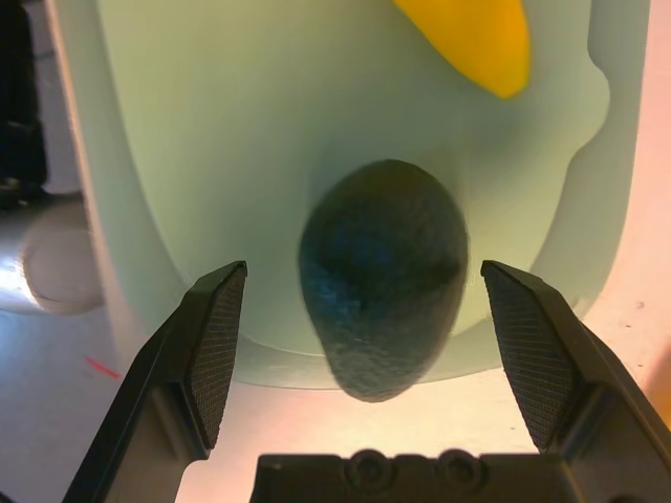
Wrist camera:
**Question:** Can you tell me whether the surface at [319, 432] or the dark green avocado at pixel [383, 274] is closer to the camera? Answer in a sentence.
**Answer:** Comparing the surface at [319, 432] and the dark green avocado at pixel [383, 274], the smaller distance from the camera belongs to the dark green avocado at pixel [383, 274].

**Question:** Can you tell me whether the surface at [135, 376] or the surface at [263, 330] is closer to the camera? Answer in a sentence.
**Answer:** Comparing the surface at [135, 376] and the surface at [263, 330], the smaller distance from the camera belongs to the surface at [135, 376].

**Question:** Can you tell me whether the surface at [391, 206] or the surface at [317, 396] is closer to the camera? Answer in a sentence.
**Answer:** Comparing the surface at [391, 206] and the surface at [317, 396], the smaller distance from the camera belongs to the surface at [391, 206].

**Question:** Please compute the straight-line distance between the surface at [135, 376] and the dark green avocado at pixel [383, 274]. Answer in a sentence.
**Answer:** The distance of the surface at [135, 376] from the dark green avocado at pixel [383, 274] is about 6.0cm.

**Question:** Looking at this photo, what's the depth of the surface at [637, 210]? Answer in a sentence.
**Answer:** The surface at [637, 210] sits 15.8cm from the camera.

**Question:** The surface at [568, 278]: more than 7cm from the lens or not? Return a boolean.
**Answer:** True

